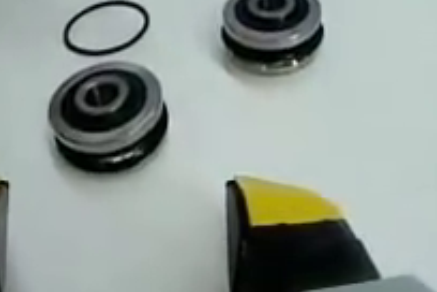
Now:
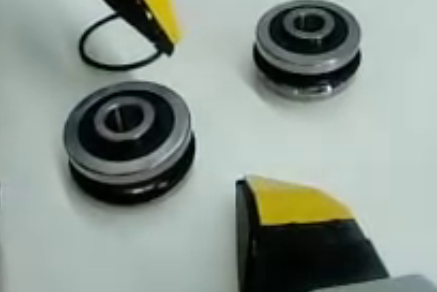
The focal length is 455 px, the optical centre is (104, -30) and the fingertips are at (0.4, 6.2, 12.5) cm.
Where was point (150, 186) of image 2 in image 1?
[127, 154]
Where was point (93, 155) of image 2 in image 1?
[74, 128]
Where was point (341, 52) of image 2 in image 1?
[303, 28]
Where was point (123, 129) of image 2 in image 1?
[101, 104]
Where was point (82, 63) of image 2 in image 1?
[66, 49]
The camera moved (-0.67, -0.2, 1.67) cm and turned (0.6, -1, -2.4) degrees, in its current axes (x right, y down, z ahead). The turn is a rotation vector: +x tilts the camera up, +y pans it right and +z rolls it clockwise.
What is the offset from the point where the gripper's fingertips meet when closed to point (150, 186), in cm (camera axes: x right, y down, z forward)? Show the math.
In image 1: (127, 154)
Lens distortion: too large to triangulate
Estimated depth ≈ 12.7 cm
Right of the camera ≈ 1.4 cm
Down from the camera ≈ 6.6 cm
Offset = (right, down, depth) - fingertips = (1.4, 6.6, 12.7) - (0.4, 6.2, 12.5) = (1.0, 0.4, 0.2) cm
Between the fingers? yes
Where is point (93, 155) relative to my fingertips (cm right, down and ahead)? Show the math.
In image 1: (74, 128)
Lens distortion: too large to triangulate
Estimated depth ≈ 13.2 cm
Right of the camera ≈ -0.3 cm
Down from the camera ≈ 5.7 cm
Offset = (right, down, depth) - fingertips = (-0.3, 5.7, 13.2) - (0.4, 6.2, 12.5) = (-0.7, -0.5, 0.7) cm
Between the fingers? maybe
